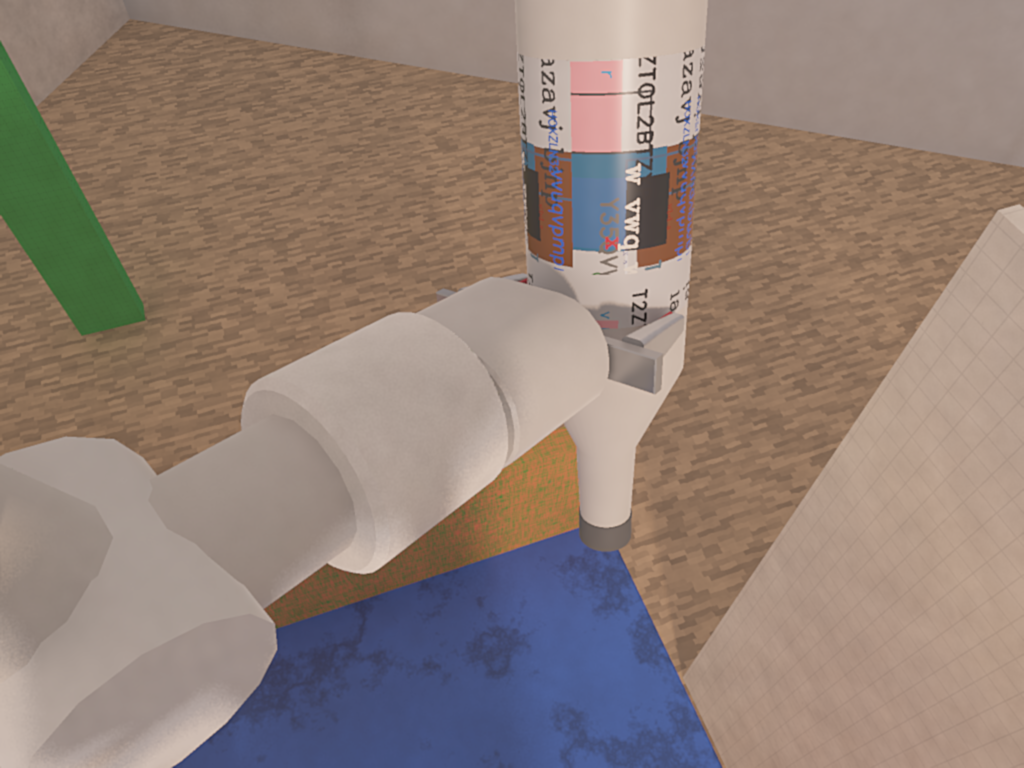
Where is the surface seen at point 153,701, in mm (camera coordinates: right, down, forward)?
(-87, 77, 187)

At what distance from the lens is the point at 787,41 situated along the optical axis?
240.1 cm

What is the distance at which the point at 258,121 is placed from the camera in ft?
8.53

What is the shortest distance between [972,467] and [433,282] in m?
1.67

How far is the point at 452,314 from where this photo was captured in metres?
0.30

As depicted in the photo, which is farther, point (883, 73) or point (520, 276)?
point (883, 73)

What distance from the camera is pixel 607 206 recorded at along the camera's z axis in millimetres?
313

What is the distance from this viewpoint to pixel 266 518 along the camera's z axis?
8.61 inches

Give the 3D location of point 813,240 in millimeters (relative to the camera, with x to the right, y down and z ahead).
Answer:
(895, -426, 2300)

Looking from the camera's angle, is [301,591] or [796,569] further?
[796,569]

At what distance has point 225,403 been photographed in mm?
1918

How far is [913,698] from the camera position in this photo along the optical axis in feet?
2.74

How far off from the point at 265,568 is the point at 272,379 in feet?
0.20

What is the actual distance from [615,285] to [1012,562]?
0.53 m

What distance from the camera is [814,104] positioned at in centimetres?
253.8

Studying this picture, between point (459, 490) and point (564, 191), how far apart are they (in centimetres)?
13.2

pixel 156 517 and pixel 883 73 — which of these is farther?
pixel 883 73
